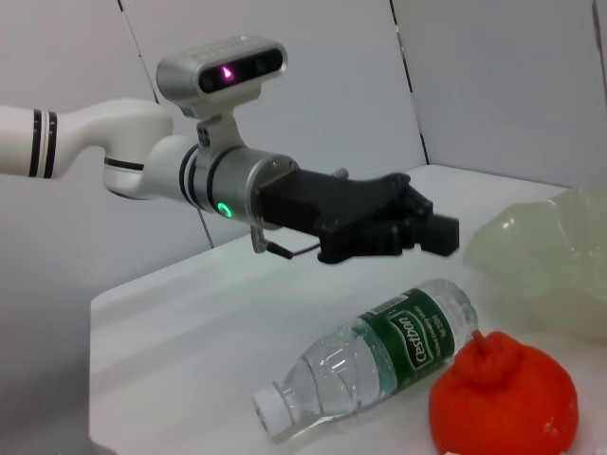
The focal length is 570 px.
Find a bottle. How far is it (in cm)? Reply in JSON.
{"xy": [405, 338], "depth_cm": 41.1}
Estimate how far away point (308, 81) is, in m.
0.891
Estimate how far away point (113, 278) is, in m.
0.866
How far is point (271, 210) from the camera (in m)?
0.391
